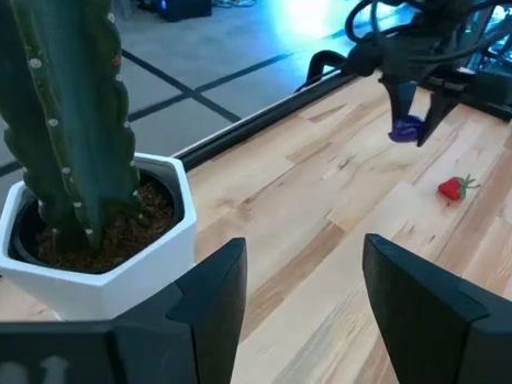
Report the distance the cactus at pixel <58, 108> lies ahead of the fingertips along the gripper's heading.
Looks like 8.1 cm.
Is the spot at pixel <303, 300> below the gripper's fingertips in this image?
Yes.
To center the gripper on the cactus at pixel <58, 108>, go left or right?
Should be left.
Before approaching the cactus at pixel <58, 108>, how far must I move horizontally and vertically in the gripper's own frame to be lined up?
You'd move 11.5 cm left and 3.3 cm up.
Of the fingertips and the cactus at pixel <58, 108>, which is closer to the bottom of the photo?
The fingertips are closer to the bottom edge than the cactus at pixel <58, 108>.
